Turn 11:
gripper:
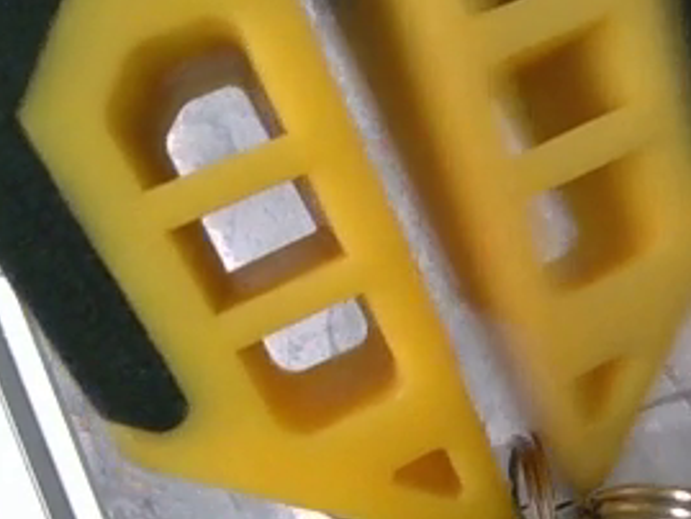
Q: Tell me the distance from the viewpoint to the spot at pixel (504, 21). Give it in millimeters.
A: About 72 millimetres.
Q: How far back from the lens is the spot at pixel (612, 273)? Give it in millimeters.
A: About 81 millimetres.
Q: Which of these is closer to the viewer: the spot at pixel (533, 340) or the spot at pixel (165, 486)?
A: The spot at pixel (533, 340).
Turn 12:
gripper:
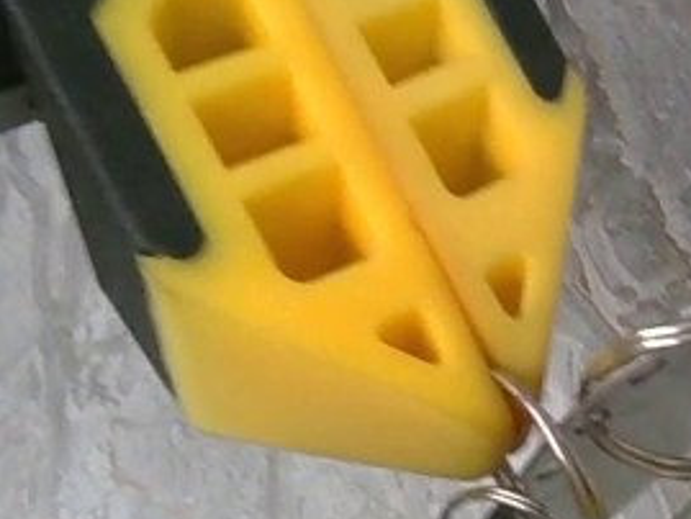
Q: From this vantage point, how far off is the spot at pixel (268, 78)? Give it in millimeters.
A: About 103 millimetres.
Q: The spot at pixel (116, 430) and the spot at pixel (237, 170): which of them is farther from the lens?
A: The spot at pixel (116, 430).
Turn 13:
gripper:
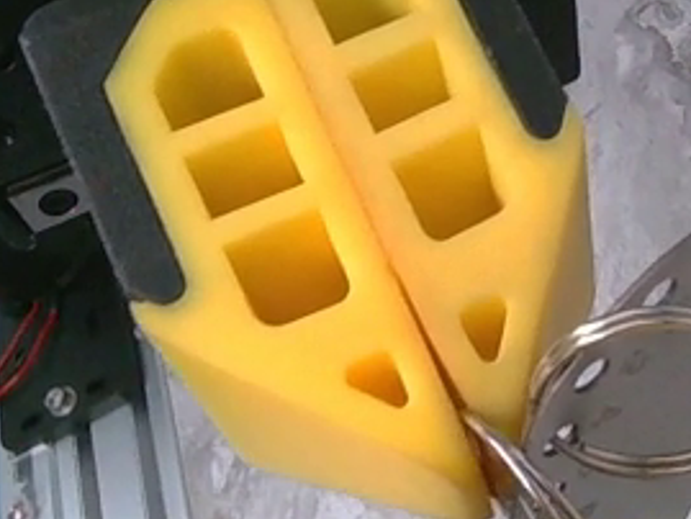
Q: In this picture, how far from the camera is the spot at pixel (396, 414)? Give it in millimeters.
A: About 99 millimetres.
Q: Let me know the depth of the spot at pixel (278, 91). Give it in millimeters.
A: About 110 millimetres.
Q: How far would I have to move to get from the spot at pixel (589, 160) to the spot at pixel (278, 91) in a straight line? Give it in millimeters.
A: About 335 millimetres.
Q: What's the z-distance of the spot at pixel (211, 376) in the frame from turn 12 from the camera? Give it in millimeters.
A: About 106 millimetres.
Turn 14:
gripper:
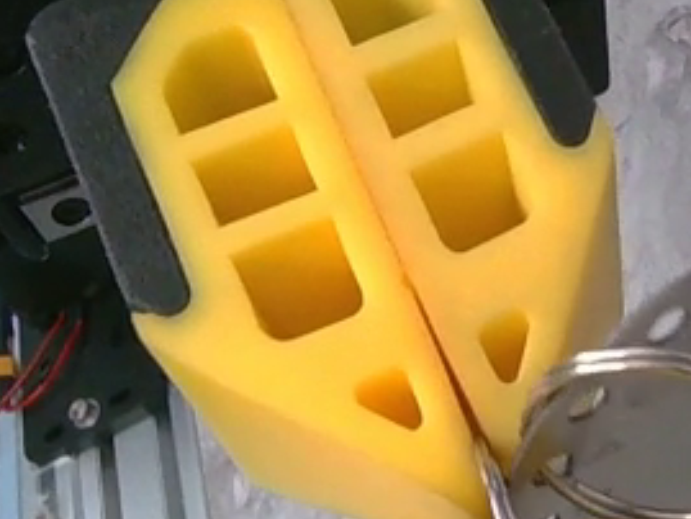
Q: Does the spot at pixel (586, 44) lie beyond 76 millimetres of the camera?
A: Yes.
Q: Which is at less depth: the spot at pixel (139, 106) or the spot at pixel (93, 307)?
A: The spot at pixel (139, 106).
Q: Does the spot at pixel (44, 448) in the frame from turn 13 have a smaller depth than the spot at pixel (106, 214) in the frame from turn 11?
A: No.
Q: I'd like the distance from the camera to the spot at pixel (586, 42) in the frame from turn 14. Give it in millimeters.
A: About 168 millimetres.
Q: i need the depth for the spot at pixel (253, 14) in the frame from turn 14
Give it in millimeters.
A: About 109 millimetres.
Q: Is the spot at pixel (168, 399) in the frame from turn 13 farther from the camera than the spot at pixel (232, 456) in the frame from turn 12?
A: Yes.
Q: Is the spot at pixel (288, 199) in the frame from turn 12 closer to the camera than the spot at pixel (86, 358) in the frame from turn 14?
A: Yes.
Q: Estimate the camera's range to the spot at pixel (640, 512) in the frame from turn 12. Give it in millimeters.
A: About 343 millimetres.
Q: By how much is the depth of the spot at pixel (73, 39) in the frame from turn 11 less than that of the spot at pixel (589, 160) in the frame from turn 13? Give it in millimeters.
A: 357 millimetres.
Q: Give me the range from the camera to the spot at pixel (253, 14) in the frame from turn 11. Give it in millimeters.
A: About 69 millimetres.
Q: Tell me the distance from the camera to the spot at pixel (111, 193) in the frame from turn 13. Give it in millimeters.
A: About 109 millimetres.
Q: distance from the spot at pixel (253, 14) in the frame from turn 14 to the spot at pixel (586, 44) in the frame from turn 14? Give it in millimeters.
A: About 79 millimetres.
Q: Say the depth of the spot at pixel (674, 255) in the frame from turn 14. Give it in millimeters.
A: About 385 millimetres.
